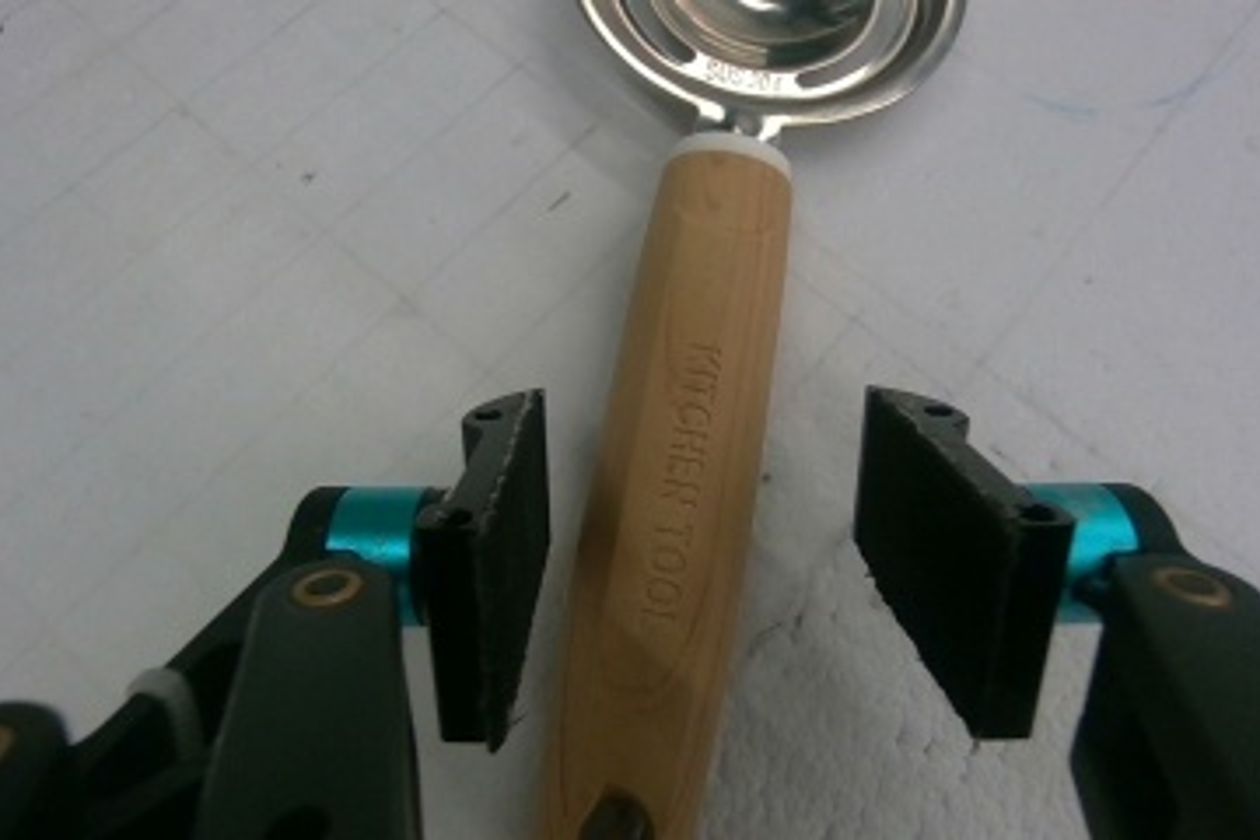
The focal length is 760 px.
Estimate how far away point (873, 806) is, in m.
0.106
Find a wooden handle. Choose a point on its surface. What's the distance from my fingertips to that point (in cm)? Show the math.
Where the fingertips would meet: pixel (685, 463), depth ~ 11.2 cm
Wooden handle: pixel (670, 509), depth ~ 10.1 cm
Forward = object depth - fingertip depth = 10.1 - 11.2 = -1.1 cm
Right of the fingertips ~ -0.3 cm
Down from the fingertips ~ 0.5 cm
Total distance = sqrt(forward**2 + right**2 + down**2) = sqrt((-1.1)**2 + (-0.3)**2 + 0.5**2) = 1.2 cm
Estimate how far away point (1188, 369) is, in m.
0.127
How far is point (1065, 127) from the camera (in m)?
0.141
